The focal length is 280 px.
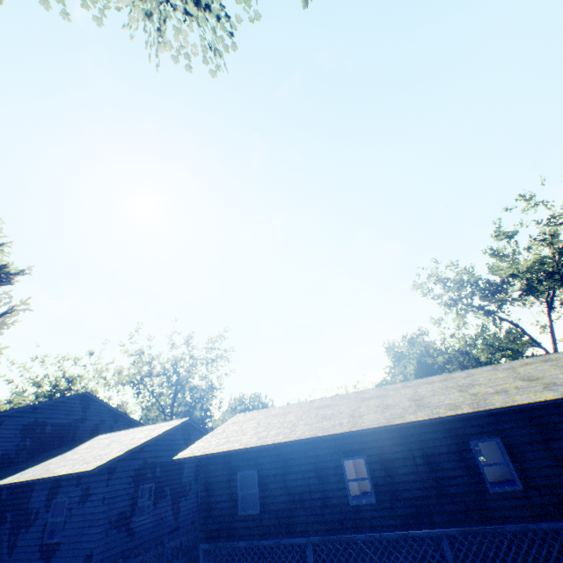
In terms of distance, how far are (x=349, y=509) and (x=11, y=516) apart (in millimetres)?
16383

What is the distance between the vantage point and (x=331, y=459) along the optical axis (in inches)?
477

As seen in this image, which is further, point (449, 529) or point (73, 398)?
point (73, 398)

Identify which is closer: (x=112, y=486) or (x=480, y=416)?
(x=480, y=416)

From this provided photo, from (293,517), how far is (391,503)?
159 inches

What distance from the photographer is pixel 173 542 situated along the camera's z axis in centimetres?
1356

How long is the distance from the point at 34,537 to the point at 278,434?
12.1m

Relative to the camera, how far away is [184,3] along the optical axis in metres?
13.3

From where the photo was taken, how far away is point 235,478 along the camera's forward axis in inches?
519

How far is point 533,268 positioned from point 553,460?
65.1 ft

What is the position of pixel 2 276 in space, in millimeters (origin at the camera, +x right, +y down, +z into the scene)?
(-12767, -221, 12867)

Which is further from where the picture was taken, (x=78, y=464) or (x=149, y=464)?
(x=149, y=464)

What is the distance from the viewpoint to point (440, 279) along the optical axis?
28.2 meters

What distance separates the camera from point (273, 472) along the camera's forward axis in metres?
12.7

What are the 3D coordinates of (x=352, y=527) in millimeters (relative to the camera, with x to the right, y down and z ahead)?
(2734, 9492, 10867)

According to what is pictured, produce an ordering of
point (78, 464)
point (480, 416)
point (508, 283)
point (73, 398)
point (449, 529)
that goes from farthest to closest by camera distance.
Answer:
point (508, 283), point (73, 398), point (78, 464), point (480, 416), point (449, 529)

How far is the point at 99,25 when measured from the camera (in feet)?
33.6

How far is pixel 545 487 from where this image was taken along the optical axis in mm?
9484

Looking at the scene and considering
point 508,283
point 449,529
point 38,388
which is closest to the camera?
point 449,529

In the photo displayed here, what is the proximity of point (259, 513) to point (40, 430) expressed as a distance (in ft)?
56.8

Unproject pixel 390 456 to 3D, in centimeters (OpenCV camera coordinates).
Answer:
(441, 712, 1141)

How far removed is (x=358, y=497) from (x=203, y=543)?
10437 millimetres

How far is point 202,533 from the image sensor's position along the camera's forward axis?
12672 millimetres
